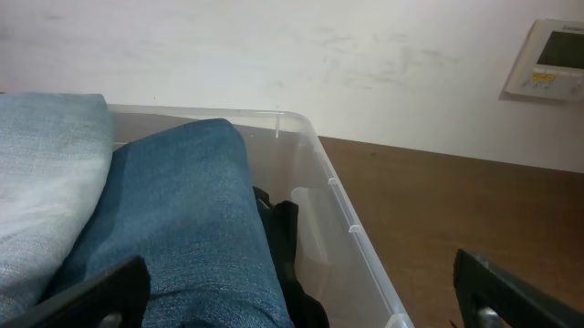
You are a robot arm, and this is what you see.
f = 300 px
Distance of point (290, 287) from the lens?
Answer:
20.1cm
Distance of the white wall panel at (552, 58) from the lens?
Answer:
51.9cm
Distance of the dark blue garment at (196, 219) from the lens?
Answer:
16.0cm
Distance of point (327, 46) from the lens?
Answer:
55.4cm
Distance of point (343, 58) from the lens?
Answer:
56.0cm
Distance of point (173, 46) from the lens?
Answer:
58.0cm
